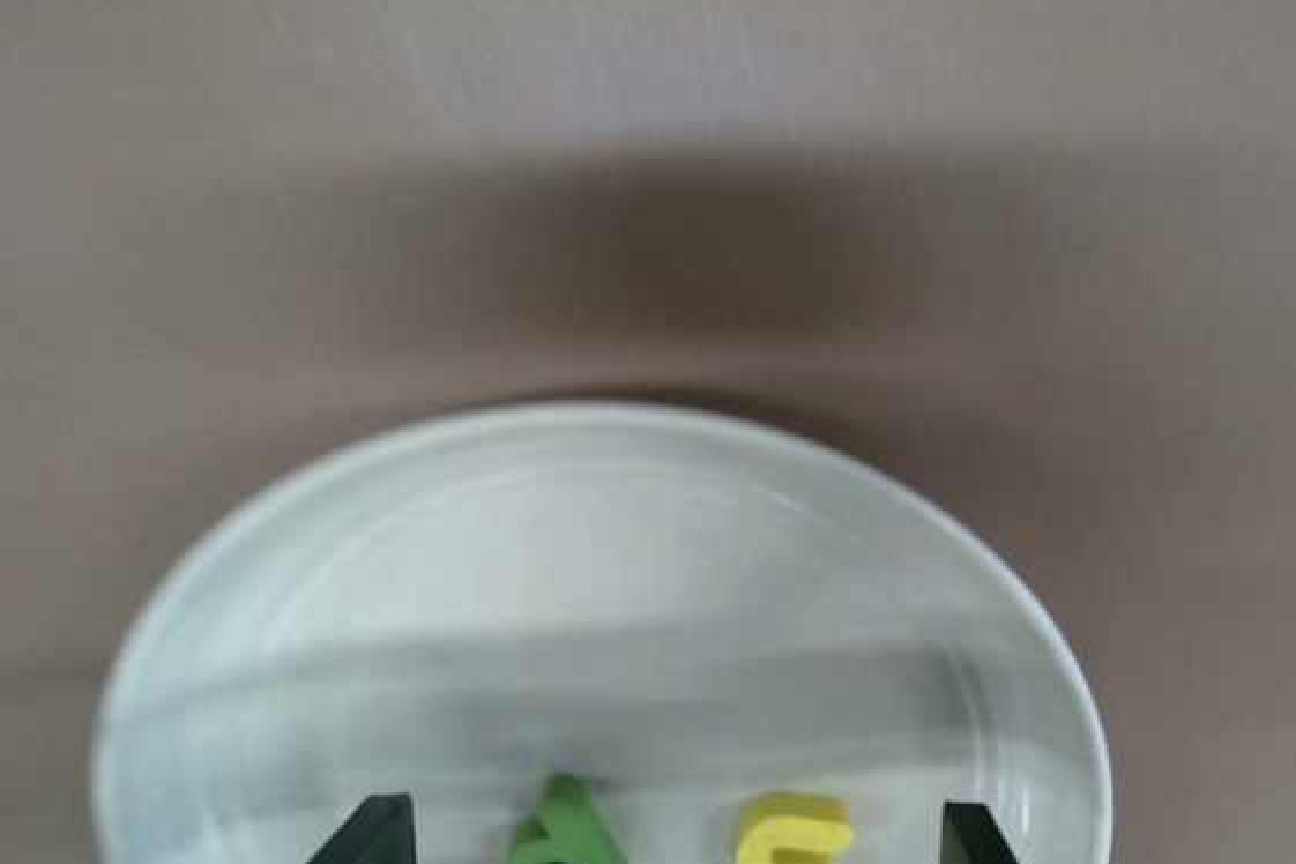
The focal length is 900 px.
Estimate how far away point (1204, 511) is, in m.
0.178
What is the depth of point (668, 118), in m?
0.150
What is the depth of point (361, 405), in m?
0.168
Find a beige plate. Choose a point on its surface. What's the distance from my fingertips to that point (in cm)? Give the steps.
Where the fingertips would meet: pixel (686, 821), depth ≈ 16.4 cm
Beige plate: pixel (578, 537), depth ≈ 17.2 cm
Ahead = object depth − fingertip depth = 17.2 − 16.4 = 0.8 cm
Right of the fingertips ≈ -2.1 cm
Down from the fingertips ≈ -5.2 cm
Distance = √(ahead² + right² + down²) = √(0.8² + (-2.1)² + (-5.2)²) = 5.7 cm
